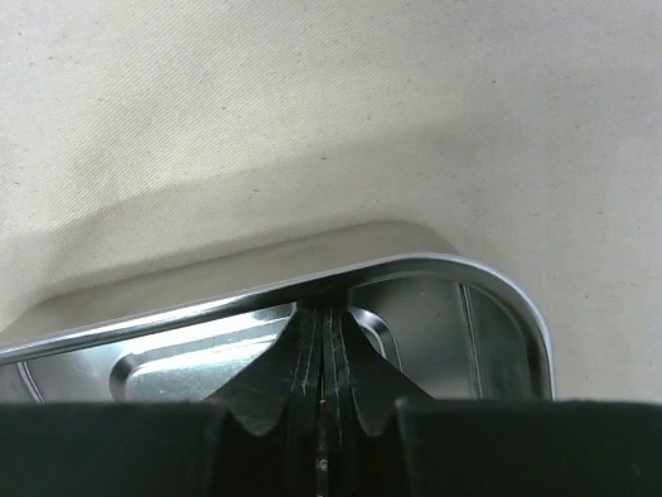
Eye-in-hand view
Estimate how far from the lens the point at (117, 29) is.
12.0cm
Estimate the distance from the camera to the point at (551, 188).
13.7cm
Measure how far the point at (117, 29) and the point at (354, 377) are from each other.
10.0cm
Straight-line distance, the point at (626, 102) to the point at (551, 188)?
2.8cm
